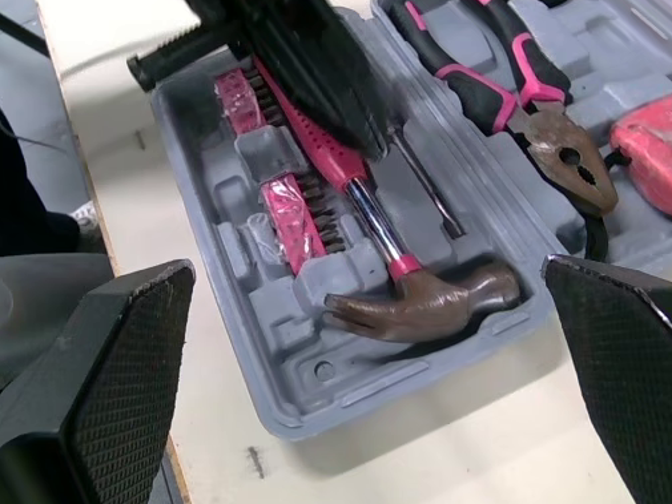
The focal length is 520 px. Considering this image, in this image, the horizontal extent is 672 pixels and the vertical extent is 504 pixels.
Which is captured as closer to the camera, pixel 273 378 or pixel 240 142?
pixel 273 378

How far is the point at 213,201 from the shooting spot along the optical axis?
24.6cm

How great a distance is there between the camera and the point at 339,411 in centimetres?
18.6

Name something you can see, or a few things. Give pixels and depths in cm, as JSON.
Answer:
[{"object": "hammer", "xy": [429, 299], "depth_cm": 19.8}]

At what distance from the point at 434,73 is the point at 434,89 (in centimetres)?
1.3

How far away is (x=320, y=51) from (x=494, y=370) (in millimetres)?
136

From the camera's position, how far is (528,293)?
0.651ft

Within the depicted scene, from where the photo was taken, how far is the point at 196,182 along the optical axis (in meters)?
0.246

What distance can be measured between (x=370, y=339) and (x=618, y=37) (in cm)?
19.4

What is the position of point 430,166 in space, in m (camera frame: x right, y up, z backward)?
(0.042, 0.038, -0.232)

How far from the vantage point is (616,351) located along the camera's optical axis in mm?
81

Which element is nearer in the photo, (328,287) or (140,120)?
(328,287)

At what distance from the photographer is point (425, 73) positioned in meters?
0.254

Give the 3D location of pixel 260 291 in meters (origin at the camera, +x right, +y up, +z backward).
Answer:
(-0.032, -0.017, -0.220)

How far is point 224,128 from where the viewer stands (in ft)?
0.871

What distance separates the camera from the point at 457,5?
280 mm

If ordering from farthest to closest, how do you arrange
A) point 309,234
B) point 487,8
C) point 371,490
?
point 487,8, point 309,234, point 371,490

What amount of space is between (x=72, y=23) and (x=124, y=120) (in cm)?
10.5
